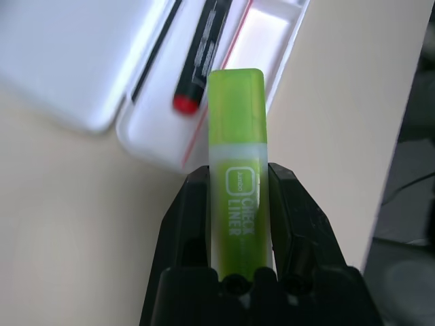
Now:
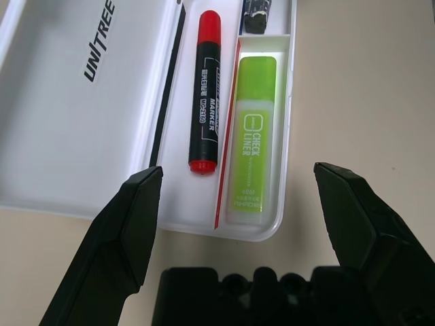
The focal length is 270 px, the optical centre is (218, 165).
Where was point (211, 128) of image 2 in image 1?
[203, 73]
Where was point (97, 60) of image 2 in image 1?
out of view
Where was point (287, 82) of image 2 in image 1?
[284, 53]
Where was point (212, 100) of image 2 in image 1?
[211, 46]
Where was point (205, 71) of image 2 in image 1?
[213, 14]
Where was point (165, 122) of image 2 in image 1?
[159, 52]
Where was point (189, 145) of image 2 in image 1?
[176, 83]
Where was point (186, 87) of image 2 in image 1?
[189, 23]
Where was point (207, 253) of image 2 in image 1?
[167, 186]
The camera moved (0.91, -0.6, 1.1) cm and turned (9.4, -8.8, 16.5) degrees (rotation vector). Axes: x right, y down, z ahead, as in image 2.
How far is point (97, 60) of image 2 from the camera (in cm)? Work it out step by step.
Same point in image 1: out of view, so can't triangulate
Depth: about 14.8 cm
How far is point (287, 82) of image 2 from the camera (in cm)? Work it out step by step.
Same point in image 1: (284, 53)
Lens distortion: small
With the camera's turn undone = (284, 53) rotated by (-9.4, 8.8, -16.5) degrees = (296, 79)
Shift in x = 296 - 287 = 9 px, too small to triangulate
Depth: about 18.3 cm
